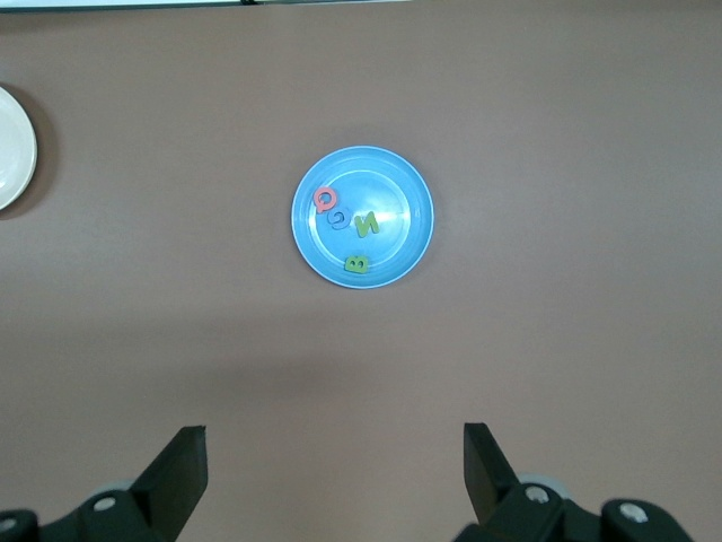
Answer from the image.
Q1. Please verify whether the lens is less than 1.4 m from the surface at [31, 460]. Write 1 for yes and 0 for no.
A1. 1

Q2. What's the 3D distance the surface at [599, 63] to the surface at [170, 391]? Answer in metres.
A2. 0.784

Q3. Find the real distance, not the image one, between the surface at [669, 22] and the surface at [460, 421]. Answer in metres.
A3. 0.648

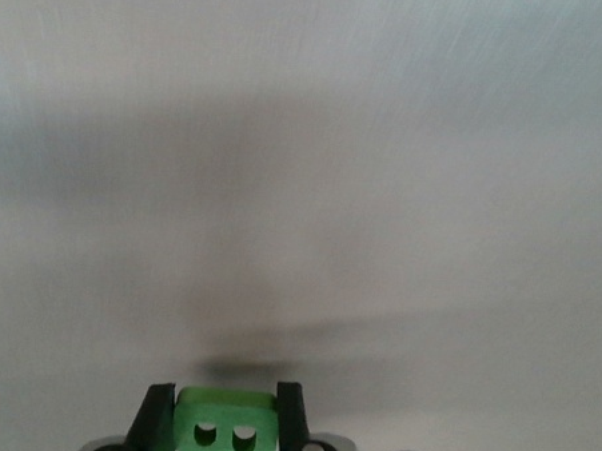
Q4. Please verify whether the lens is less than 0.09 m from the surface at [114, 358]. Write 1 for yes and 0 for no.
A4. 0

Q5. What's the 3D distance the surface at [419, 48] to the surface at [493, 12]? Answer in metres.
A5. 0.022

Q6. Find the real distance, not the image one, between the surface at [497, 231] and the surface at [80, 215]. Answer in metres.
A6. 0.128

